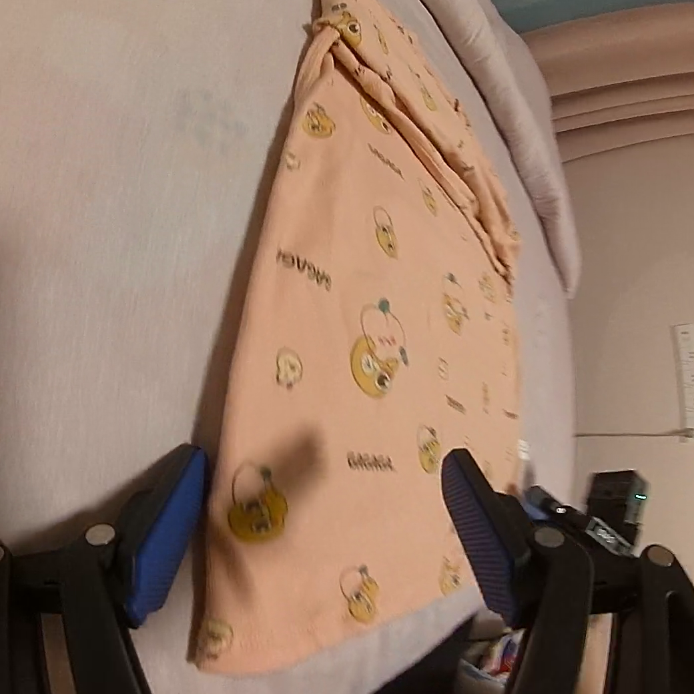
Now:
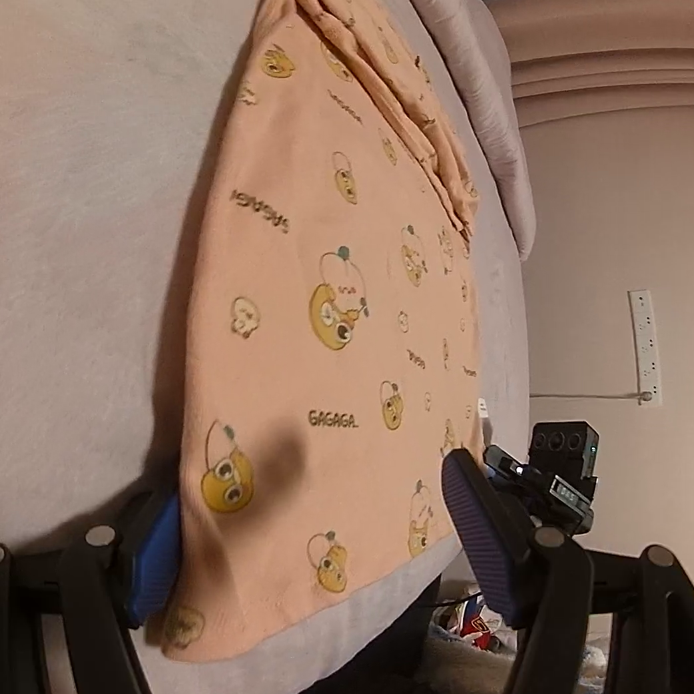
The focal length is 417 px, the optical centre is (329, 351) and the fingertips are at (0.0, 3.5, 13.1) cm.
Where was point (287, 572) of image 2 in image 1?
[319, 600]
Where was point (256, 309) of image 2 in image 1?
[299, 361]
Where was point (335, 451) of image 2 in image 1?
[372, 492]
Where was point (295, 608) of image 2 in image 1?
[325, 635]
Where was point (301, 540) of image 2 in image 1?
[334, 572]
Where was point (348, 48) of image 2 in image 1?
[386, 101]
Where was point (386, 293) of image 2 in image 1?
[426, 342]
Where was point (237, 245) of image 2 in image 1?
[281, 303]
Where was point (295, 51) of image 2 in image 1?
[335, 109]
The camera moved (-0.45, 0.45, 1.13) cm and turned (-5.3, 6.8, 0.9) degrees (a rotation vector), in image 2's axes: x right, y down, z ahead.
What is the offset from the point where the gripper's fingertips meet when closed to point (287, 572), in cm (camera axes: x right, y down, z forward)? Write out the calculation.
Same point in image 1: (319, 600)
Lens distortion: too large to triangulate
Estimated depth ~ 12.3 cm
Right of the camera ~ -1.4 cm
Down from the camera ~ 7.3 cm
Offset = (right, down, depth) - fingertips = (-1.4, 7.3, 12.3) - (0.0, 3.5, 13.1) = (-1.4, 3.8, -0.8) cm
Between the fingers? no
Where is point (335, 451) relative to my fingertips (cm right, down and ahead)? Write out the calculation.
Same point in image 1: (372, 492)
Lens distortion: too large to triangulate
Estimated depth ~ 16.0 cm
Right of the camera = (x - centre x) * depth / focal length = (335 - 329) * 16.0 / 417 = 0.2 cm
Down from the camera = (y - centre y) * depth / focal length = (451 - 351) * 16.0 / 417 = 3.8 cm
Offset = (right, down, depth) - fingertips = (0.2, 3.8, 16.0) - (0.0, 3.5, 13.1) = (0.2, 0.3, 2.9) cm
Between the fingers? no
